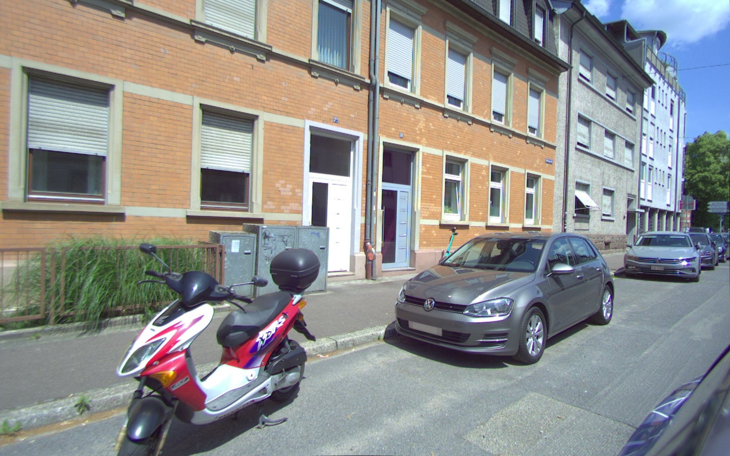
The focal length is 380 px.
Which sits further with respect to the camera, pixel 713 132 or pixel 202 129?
pixel 713 132

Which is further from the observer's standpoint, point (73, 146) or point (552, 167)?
point (552, 167)

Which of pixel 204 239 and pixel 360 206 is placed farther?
pixel 360 206

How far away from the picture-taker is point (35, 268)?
4.47m

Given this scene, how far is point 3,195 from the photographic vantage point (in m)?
5.33

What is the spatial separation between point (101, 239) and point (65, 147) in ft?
6.01

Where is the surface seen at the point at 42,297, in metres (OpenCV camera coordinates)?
(-3.95, 0.88, 4.70)

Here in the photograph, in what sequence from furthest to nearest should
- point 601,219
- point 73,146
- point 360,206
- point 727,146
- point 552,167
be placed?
point 727,146
point 601,219
point 552,167
point 360,206
point 73,146

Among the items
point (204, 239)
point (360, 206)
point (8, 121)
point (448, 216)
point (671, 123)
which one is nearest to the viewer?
point (8, 121)

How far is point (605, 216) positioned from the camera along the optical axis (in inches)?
758

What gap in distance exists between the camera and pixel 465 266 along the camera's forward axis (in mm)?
5137

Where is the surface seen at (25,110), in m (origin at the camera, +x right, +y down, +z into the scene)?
(-4.88, -1.59, 5.51)

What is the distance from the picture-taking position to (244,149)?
7557 mm

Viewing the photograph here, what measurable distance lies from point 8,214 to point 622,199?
25.3 metres

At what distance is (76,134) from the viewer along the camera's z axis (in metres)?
5.93

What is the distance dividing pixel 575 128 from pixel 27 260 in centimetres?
1876

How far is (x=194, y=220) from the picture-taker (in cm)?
690

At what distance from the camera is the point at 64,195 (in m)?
5.88

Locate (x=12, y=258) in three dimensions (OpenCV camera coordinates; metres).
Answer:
(-4.96, 0.48, 5.38)

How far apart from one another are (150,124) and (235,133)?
4.89ft

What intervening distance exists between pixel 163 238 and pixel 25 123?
2519 millimetres

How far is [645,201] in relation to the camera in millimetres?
24104

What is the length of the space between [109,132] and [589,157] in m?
18.9
